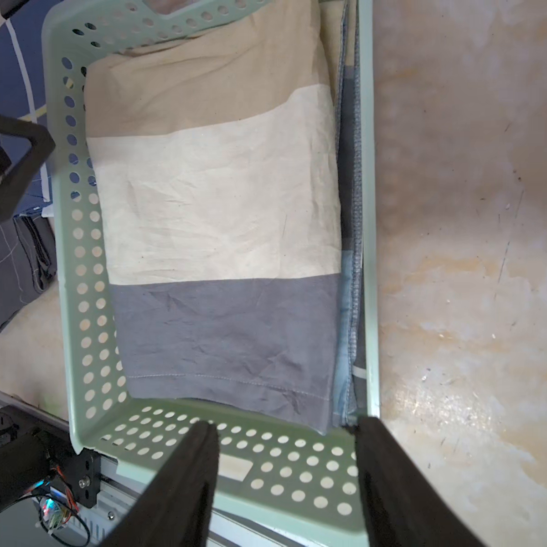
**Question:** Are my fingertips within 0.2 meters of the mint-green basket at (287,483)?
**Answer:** yes

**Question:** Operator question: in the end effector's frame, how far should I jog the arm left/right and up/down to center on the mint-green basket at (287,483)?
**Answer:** 0.004 meters to the right, 0.119 meters down

